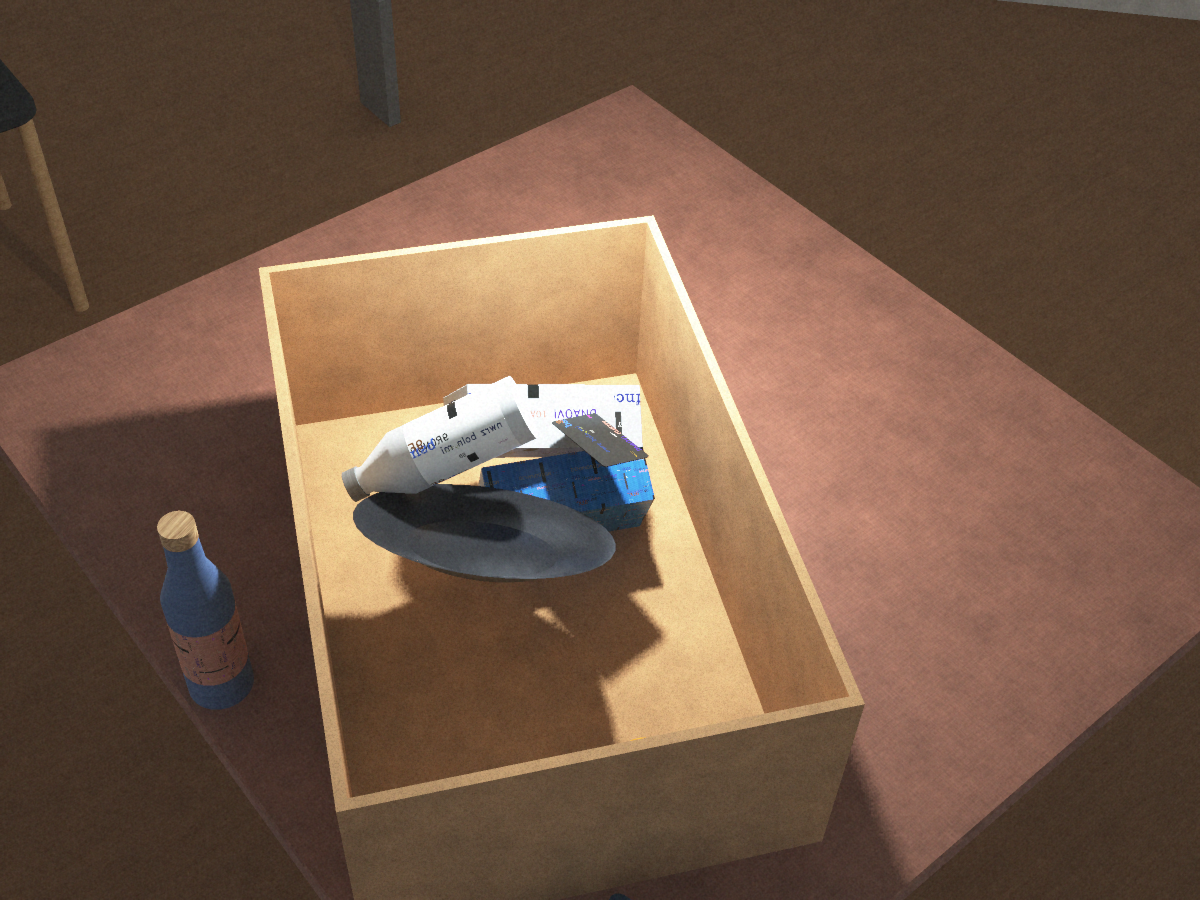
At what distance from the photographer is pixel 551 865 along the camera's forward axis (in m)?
1.166

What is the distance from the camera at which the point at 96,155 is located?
3123 millimetres

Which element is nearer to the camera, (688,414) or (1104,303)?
(688,414)

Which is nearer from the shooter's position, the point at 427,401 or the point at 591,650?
the point at 591,650

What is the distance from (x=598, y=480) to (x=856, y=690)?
1.267 ft

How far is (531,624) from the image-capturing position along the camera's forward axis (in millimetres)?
1401

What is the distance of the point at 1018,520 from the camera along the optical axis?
1515mm

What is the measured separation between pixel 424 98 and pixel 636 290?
192.5 centimetres

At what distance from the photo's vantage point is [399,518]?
4.261 ft

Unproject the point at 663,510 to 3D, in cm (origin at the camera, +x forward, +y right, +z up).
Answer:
(150.3, 6.6, -6.3)

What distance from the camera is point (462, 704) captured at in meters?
1.337

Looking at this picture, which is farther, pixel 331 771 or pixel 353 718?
pixel 353 718

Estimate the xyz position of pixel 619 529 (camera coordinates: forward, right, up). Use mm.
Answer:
(1483, 20, -82)

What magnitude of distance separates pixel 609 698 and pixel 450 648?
0.160 meters

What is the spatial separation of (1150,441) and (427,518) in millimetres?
1776

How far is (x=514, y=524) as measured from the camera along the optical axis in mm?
1342

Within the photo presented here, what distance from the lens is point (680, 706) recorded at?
4.410ft

